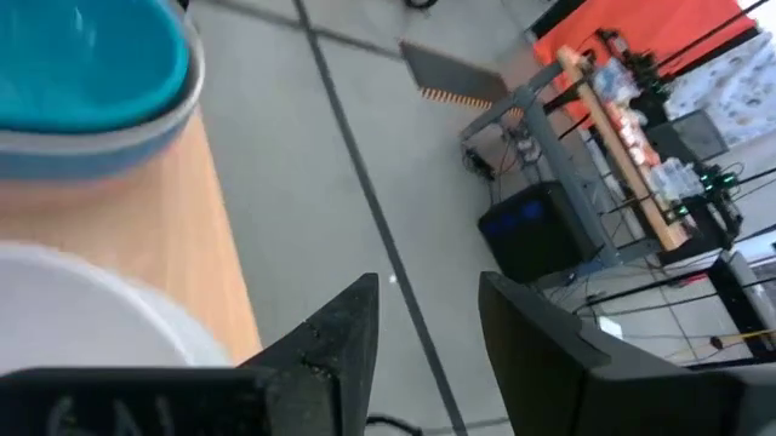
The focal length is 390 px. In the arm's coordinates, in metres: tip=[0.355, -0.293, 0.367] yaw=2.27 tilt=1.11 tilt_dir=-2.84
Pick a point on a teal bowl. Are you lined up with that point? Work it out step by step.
Teal bowl: pixel (95, 53)
Going straight down, the gripper lands at: (192, 402)
Offset right in the image ≈ -0.126 m
Offset up in the image ≈ 0.164 m
Image right, in the arm's axes = (cos(yaw), sin(yaw)) = (cos(2.27), sin(2.27)) = (-0.644, 0.765)
Image up, in the arm's axes = (-sin(yaw), cos(yaw)) = (-0.765, -0.644)
Move = offset right × image right + offset up × image up = -0.126 × (-0.644, 0.765) + 0.164 × (-0.765, -0.644) = (-0.044, -0.202) m
Goal = tip + move = (0.355, -0.293) + (-0.044, -0.202) = (0.311, -0.495) m
Length of the move = √((-0.044)² + (-0.202)²) = 0.207 m
Lined up (within 0.02 m)? 0.207 ≥ 0.02, so no
